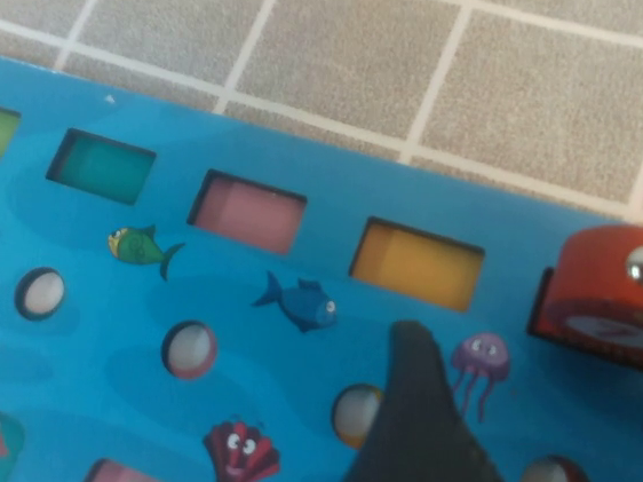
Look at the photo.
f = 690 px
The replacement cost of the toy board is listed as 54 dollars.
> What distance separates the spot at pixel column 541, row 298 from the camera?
Its depth is about 13.9 cm.
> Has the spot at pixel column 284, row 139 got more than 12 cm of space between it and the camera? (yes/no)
Yes
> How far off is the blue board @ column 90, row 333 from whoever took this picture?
The depth is 15.2 cm.
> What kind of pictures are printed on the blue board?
Cartoon sea creatures
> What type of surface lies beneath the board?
A greyish surface with a light grid, like tiles
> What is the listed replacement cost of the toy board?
The listed replacement cost is 54 dollars.
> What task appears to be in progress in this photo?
A red piece appears to be being placed into or removed from a slot in a toy board.
